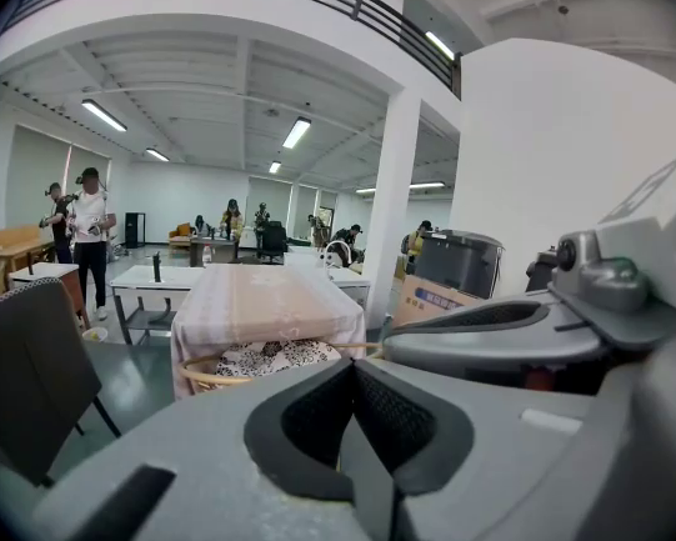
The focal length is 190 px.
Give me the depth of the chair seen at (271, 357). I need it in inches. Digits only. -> 24.3
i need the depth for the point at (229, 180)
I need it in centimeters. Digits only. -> 455.4
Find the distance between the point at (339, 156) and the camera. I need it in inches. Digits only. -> 151.1
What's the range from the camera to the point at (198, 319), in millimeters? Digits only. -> 467
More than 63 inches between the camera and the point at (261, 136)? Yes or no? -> Yes.
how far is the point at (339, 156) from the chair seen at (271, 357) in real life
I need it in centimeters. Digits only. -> 431.3
